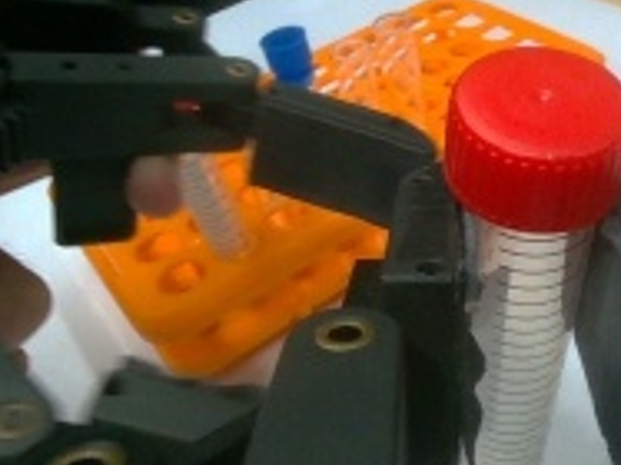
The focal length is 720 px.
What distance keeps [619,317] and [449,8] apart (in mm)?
356

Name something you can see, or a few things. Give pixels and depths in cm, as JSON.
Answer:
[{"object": "red-capped tube", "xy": [529, 287], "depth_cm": 7.7}]

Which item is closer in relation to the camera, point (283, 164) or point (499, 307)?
point (499, 307)

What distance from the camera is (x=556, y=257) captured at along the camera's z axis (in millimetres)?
74

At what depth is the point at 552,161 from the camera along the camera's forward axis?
2.47 inches

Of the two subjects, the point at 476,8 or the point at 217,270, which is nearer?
the point at 217,270

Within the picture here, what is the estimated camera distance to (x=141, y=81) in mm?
151

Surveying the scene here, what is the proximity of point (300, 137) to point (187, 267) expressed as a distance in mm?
139

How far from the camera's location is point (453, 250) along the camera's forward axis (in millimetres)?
71

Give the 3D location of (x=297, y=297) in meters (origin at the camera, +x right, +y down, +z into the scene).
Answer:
(-0.004, 0.025, 0.296)

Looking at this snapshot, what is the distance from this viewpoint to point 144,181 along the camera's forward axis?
0.168 metres

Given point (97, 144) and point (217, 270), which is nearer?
point (97, 144)

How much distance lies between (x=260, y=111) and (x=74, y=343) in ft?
0.684

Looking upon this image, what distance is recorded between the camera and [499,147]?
64 mm

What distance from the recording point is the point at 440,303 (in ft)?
0.222

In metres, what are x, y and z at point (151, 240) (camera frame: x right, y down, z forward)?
(-0.061, 0.003, 0.302)

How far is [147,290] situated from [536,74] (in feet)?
0.741

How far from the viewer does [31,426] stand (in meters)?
0.104
